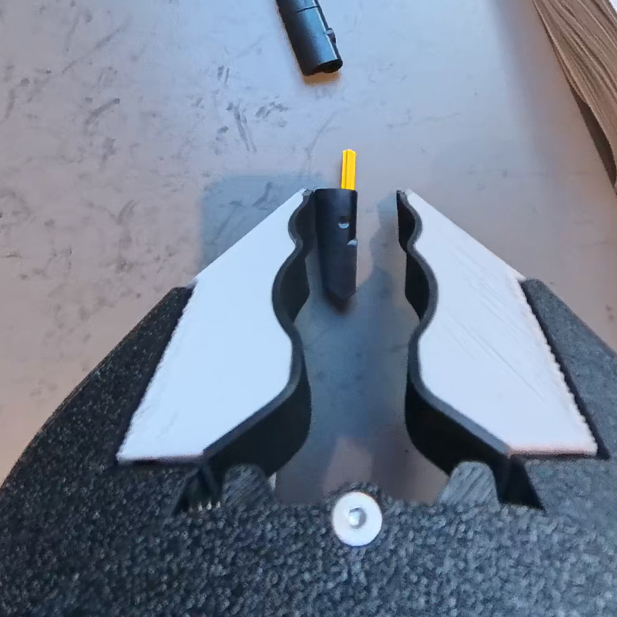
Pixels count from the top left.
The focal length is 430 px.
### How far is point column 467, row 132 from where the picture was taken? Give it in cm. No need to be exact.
15 centimeters

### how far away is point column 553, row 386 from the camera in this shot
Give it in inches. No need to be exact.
3 inches

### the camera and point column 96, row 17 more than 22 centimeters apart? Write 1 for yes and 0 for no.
0

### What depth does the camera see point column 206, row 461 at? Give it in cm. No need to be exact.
7 centimeters

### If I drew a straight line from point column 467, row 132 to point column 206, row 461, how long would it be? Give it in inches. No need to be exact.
6 inches

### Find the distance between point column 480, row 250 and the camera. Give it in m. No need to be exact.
0.10 meters

